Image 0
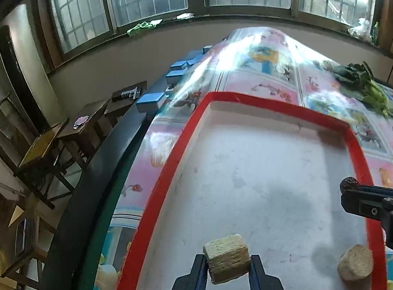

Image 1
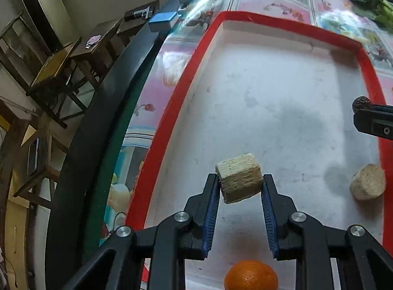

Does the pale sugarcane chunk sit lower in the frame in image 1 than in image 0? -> no
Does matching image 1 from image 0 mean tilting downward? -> yes
